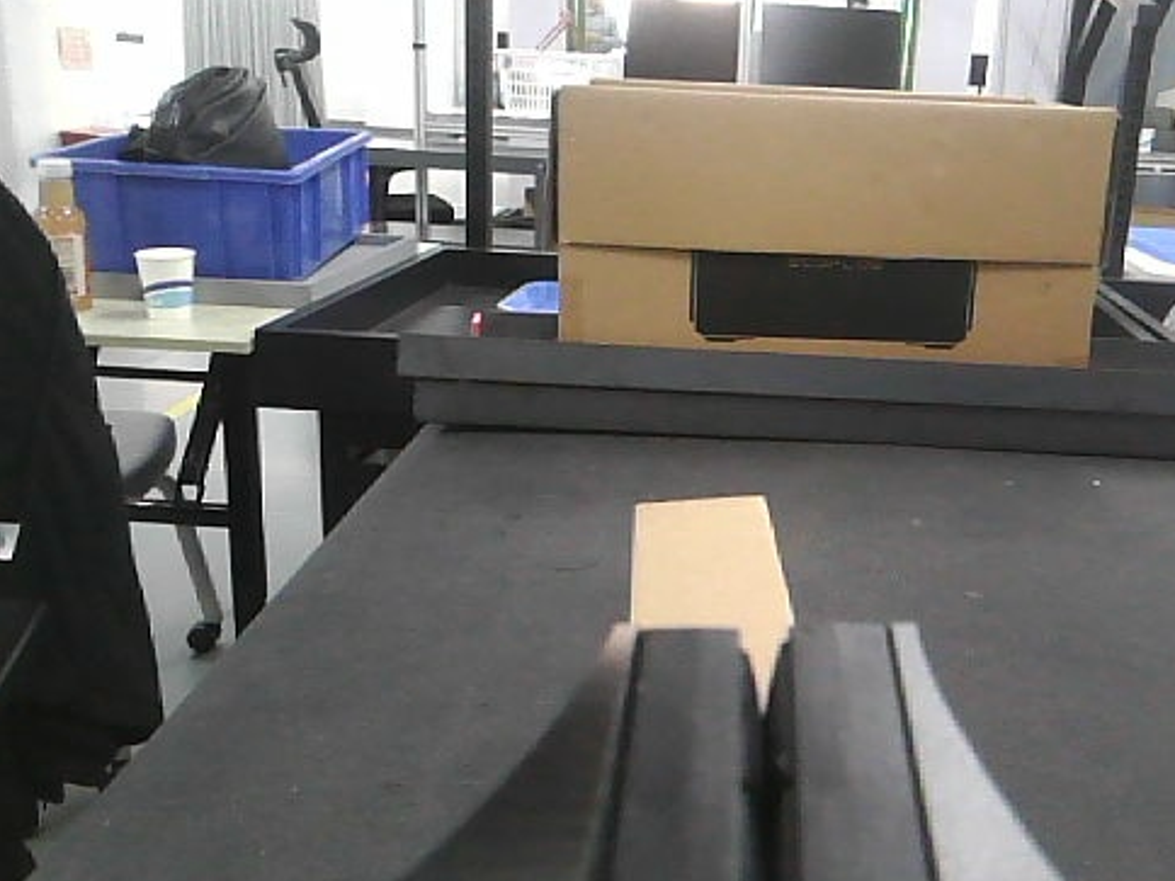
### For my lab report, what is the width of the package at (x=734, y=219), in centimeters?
Probably around 22.1 cm.

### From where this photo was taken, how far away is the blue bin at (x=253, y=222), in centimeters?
163.0 cm from the camera.

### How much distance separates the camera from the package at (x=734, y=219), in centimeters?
Close to 99.9 cm.

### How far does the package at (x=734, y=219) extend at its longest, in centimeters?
Approximately 45.8 cm.

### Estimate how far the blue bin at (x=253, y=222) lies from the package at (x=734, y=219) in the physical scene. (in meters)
About 0.918 m apart.

